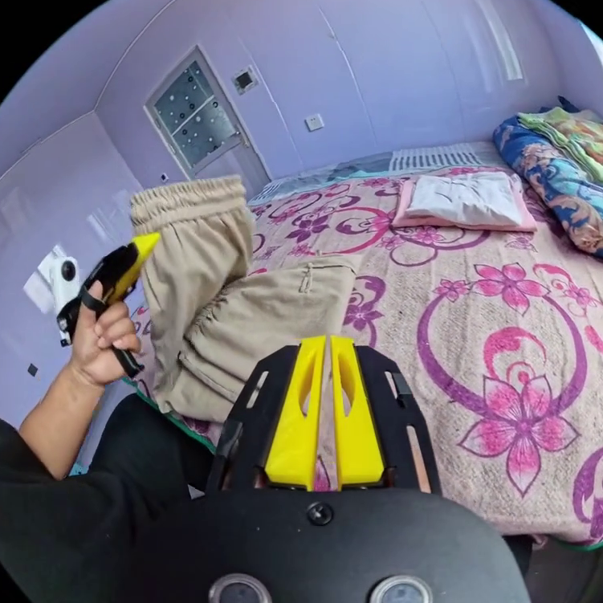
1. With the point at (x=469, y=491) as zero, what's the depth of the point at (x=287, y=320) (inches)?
9.6
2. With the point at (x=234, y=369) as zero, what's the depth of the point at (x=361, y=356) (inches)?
-9.0
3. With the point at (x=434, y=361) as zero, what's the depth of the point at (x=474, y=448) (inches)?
-3.3
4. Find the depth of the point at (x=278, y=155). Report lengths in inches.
58.5
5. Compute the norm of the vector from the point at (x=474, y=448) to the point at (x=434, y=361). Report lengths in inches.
4.2
